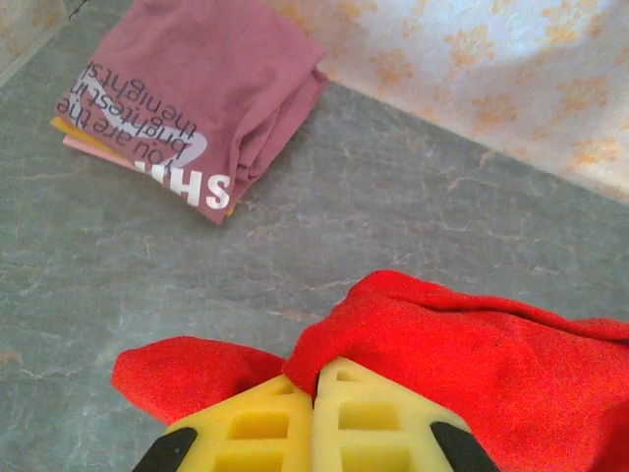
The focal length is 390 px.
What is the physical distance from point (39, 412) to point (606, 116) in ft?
2.12

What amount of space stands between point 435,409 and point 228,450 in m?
0.04

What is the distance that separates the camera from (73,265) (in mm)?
351

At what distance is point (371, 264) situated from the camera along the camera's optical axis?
0.41m

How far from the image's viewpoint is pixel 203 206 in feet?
1.20

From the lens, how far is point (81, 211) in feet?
1.22

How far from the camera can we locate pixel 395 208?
44.4cm

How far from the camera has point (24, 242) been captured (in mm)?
351

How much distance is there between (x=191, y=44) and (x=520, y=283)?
16.81 inches

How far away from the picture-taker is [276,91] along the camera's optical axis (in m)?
0.38

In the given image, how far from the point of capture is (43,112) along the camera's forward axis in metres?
0.41

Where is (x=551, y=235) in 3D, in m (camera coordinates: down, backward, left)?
(-0.002, -0.474, -0.299)

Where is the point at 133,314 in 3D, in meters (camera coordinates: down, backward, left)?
(0.069, -0.345, 0.158)

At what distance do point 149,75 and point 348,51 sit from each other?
25.2 centimetres

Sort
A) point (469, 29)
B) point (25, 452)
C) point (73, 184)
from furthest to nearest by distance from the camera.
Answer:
point (469, 29) → point (73, 184) → point (25, 452)

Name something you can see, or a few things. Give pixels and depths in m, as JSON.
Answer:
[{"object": "orange tee", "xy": [84, 138], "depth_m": 0.374}, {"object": "maroon-pink tee", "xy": [187, 93], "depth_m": 0.359}]

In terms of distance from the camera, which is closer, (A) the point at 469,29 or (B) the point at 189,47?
(B) the point at 189,47

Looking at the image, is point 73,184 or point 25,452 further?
point 73,184
